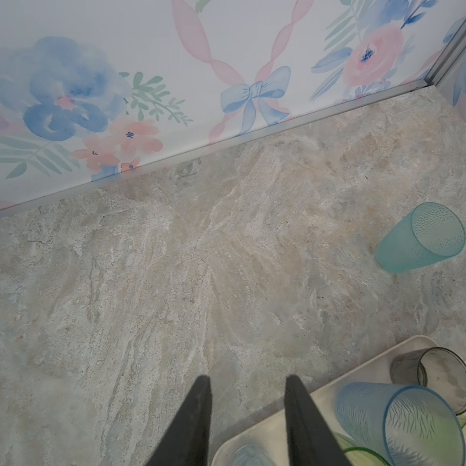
Q1. How big is the gap between the gripper tips and the tray at [265, 434]? Roughly is fine.
A1. 13 inches

Q2. Relative to my gripper, is the tall green tumbler at [426, 238] on the left or the right?
A2. right

Q3. The tall green tumbler at [426, 238]: how far in front of the fingers, along the direction the hand points? Roughly is fine.
A3. 10 inches

